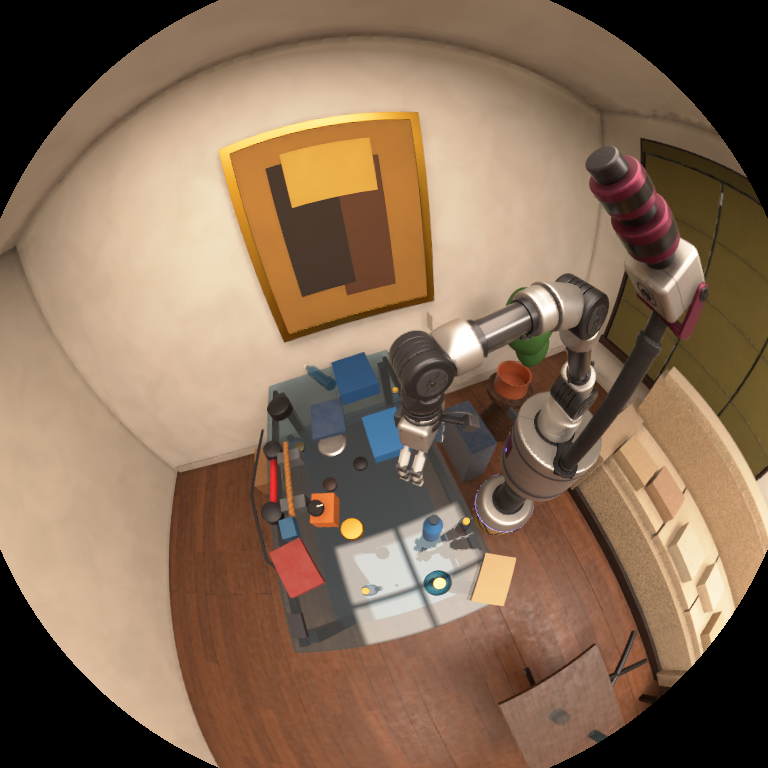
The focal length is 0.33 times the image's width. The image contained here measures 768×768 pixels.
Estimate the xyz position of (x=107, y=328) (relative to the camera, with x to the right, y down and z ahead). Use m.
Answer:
(-1.851, -0.371, 0.916)

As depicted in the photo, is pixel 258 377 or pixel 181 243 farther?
pixel 258 377

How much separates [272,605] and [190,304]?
2.030 m

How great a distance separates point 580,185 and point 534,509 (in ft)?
8.589

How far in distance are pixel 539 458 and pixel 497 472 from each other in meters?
1.205

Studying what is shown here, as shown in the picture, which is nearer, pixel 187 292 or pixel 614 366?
pixel 187 292

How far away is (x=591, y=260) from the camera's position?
1.704 metres

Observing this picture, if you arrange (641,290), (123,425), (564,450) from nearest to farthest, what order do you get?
(641,290) < (564,450) < (123,425)

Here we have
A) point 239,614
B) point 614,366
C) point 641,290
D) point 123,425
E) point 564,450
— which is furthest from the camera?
point 614,366

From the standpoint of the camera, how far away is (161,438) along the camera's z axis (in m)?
1.647

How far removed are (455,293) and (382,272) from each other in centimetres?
58.3

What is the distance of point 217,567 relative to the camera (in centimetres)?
131.4

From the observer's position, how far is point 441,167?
1.021 metres

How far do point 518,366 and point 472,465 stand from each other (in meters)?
0.785

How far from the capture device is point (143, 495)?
1363 millimetres

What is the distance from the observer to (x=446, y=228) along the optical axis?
4.254 feet

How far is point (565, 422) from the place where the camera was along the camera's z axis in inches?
23.81

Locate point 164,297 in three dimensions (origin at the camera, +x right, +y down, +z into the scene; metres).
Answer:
(-1.288, -0.508, 1.019)

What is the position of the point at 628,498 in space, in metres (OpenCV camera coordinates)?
(1.509, 0.707, 0.909)

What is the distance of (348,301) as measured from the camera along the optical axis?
55.84 inches

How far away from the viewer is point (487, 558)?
28.76 inches

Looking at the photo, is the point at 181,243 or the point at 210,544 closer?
the point at 181,243

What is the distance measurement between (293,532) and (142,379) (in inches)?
63.15
